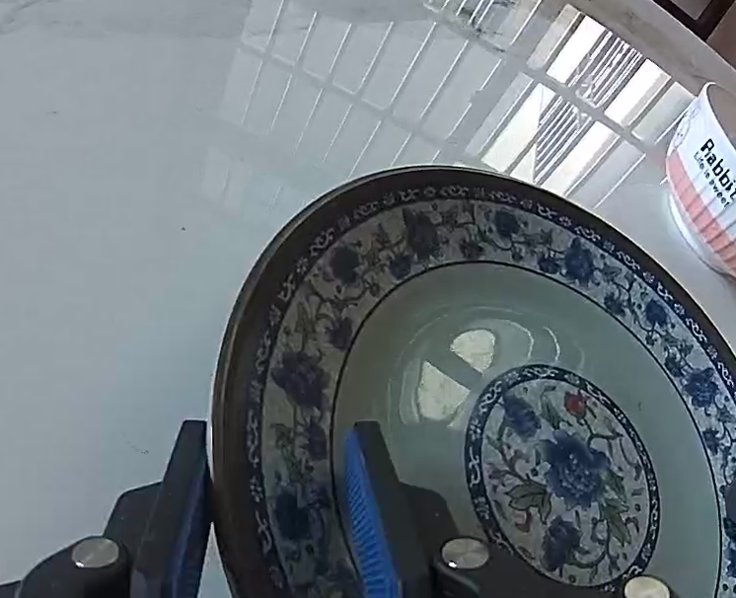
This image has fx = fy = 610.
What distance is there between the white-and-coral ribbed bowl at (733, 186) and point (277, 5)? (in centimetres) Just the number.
23.1
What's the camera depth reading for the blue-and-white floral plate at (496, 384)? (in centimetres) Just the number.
17.3
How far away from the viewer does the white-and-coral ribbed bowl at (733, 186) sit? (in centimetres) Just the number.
24.5
